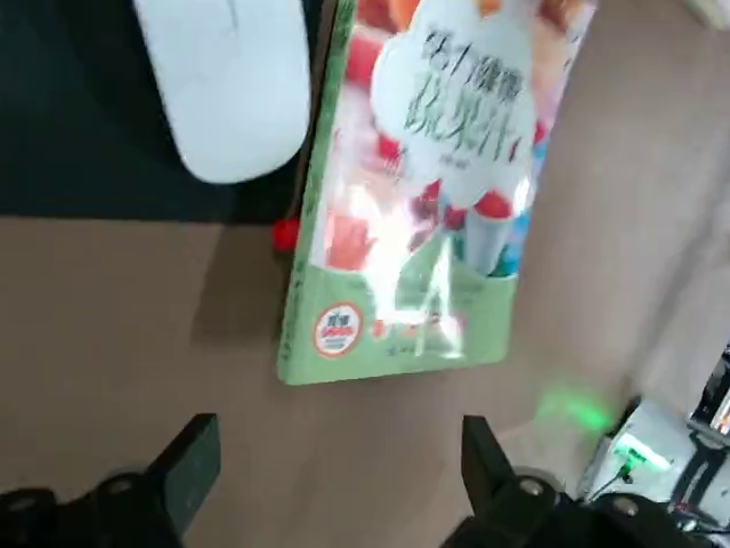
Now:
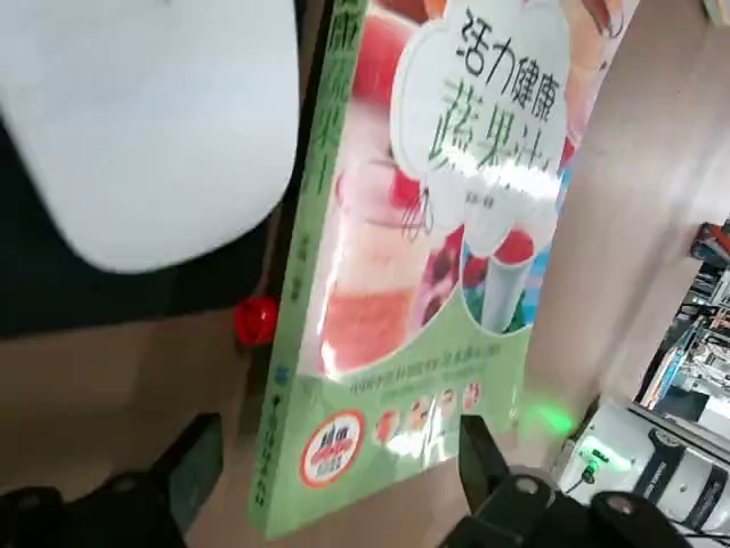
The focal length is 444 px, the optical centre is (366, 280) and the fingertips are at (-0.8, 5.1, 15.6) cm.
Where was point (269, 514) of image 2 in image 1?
[290, 366]
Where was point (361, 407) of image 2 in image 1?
[359, 304]
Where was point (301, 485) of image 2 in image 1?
[313, 350]
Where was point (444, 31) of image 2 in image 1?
[411, 40]
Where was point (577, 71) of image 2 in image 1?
[541, 67]
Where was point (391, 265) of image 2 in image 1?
[379, 200]
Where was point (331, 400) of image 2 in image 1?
[335, 290]
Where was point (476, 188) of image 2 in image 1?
[448, 153]
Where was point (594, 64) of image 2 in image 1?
[558, 62]
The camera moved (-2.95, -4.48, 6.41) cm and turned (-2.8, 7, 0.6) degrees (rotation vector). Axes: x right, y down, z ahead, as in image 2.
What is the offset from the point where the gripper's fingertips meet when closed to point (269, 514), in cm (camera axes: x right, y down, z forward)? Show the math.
In image 1: (290, 366)
Lens distortion: small
Corrected for the turn = (290, 366) rotated by (2.8, -7, -0.6) degrees = (234, 347)
Disparity in y = 347 − 514 = -167 px
Pixels from centre = 347 − 280 = 67 px
Depth = (focal length × move down − pixels from centre × move ahead) ÷ disparity = (444 × (-4.48) − 67 × 6.41) ÷ (-167) = (-1989.12 − 429.47) ÷ (-167) = -2418.59 ÷ (-167) = 14.5 cm
Right of the camera = (x − centre x) × depth ÷ focal length = (269 − 366) × 14.5 ÷ 444 = -3.2 cm
Down from the camera = (y − centre y) × depth ÷ focal length = (514 − 280) × 14.5 ÷ 444 = 7.6 cm
From the fingertips = (right, down, depth) − fingertips = (-3.2, 7.6, 14.5) − (-0.8, 5.1, 15.6) = (-2.4, 2.5, -1.1) cm
Between the fingers? no
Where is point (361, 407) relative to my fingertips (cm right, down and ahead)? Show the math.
In image 1: (359, 304)
Lens distortion: small
Corrected for the turn = (359, 304) rotated by (2.8, -7, -0.6) degrees = (305, 283)
Disparity in y = 283 − 407 = -124 px
Pixels from centre = 283 − 280 = 3 px
Depth = (focal length × move down − pixels from centre × move ahead) ÷ disparity = (444 × (-4.48) − 3 × 6.41) ÷ (-124) = (-1989.12 − 19.23) ÷ (-124) = -2008.35 ÷ (-124) = 16.2 cm
Right of the camera = (x − centre x) × depth ÷ focal length = (361 − 366) × 16.2 ÷ 444 = -0.2 cm
Down from the camera = (y − centre y) × depth ÷ focal length = (407 − 280) × 16.2 ÷ 444 = 4.6 cm
From the fingertips = (right, down, depth) − fingertips = (-0.2, 4.6, 16.2) − (-0.8, 5.1, 15.6) = (0.6, -0.5, 0.6) cm
Between the fingers? maybe
